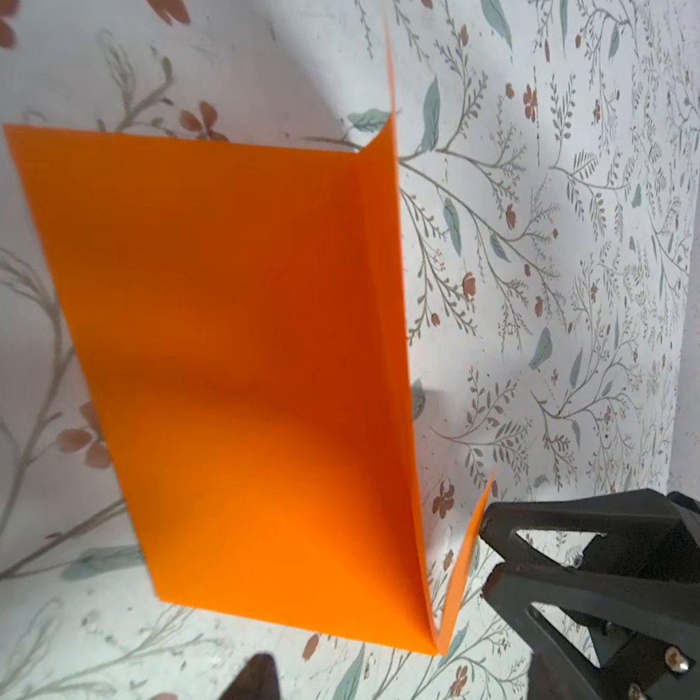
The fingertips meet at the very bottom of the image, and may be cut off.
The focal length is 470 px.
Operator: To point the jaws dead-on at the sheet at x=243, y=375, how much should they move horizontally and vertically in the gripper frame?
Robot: Left by 39 millimetres, up by 43 millimetres
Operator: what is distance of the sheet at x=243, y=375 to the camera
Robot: 116 millimetres
